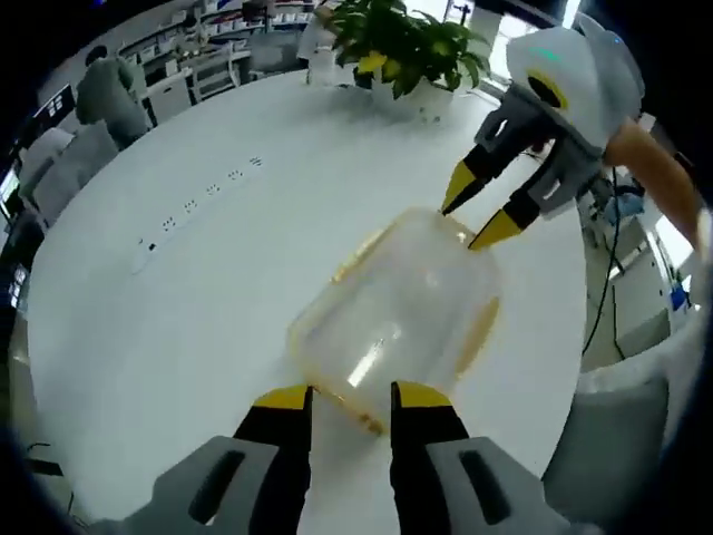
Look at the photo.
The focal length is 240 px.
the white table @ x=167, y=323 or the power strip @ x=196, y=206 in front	the white table
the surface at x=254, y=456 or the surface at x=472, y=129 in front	the surface at x=254, y=456
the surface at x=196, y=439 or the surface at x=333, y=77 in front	the surface at x=196, y=439
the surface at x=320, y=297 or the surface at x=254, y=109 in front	the surface at x=320, y=297
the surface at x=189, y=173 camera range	32 cm
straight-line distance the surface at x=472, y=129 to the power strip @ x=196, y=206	69 cm
